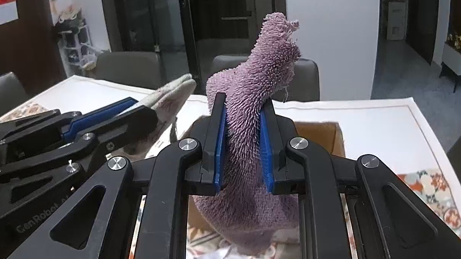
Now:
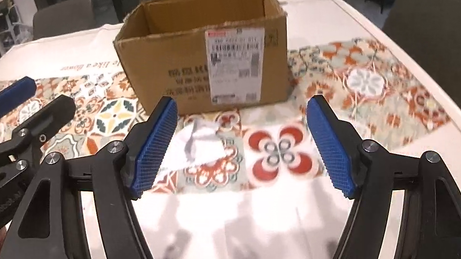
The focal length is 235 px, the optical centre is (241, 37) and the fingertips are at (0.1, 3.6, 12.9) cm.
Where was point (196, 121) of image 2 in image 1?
[231, 247]
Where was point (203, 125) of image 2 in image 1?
[237, 253]
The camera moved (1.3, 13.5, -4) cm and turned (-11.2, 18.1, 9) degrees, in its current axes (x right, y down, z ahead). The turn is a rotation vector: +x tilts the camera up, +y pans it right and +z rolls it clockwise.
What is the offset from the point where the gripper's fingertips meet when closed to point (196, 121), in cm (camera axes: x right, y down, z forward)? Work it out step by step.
Match in image 1: (231, 247)
Lens distortion: too large to triangulate
Depth: about 32.5 cm
Right of the camera: about -6.6 cm
Down from the camera: about 12.5 cm
Offset = (right, down, depth) - fingertips = (-6.6, 12.5, 32.5) - (0.1, 3.6, 12.9) = (-6.7, 8.9, 19.6) cm
Between the fingers? no
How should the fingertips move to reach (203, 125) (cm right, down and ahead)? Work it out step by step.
Match in image 1: (237, 253)
Lens distortion: too large to triangulate
Depth: about 32.1 cm
Right of the camera: about -5.5 cm
Down from the camera: about 12.9 cm
Offset = (right, down, depth) - fingertips = (-5.5, 12.9, 32.1) - (0.1, 3.6, 12.9) = (-5.6, 9.3, 19.2) cm
Between the fingers? no
